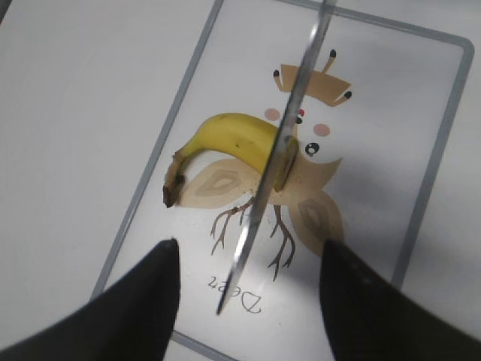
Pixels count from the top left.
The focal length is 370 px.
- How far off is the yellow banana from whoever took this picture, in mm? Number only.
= 278
